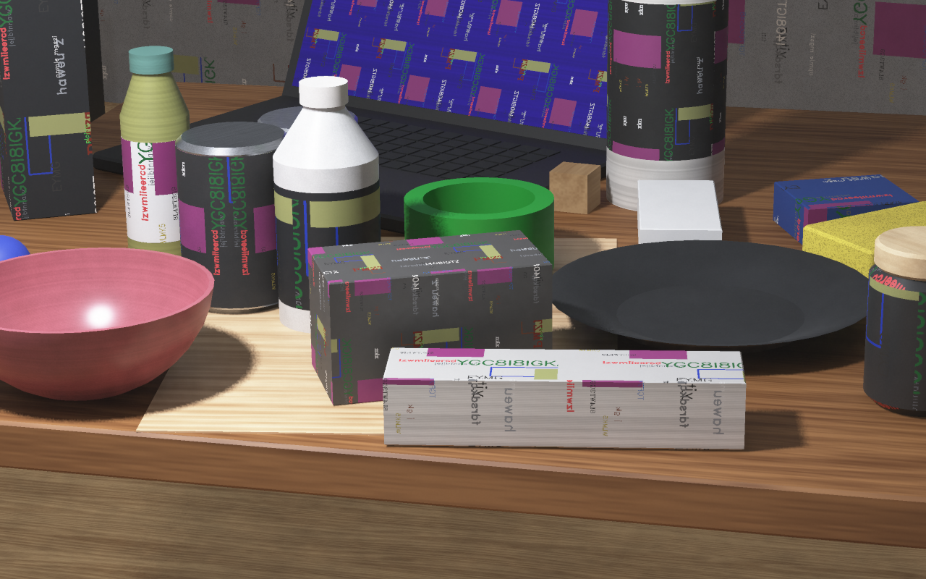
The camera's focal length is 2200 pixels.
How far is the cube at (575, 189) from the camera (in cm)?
166.1
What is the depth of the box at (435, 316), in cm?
130.0
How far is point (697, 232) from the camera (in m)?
1.480
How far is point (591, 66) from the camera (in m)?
1.751
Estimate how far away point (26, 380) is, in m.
1.237
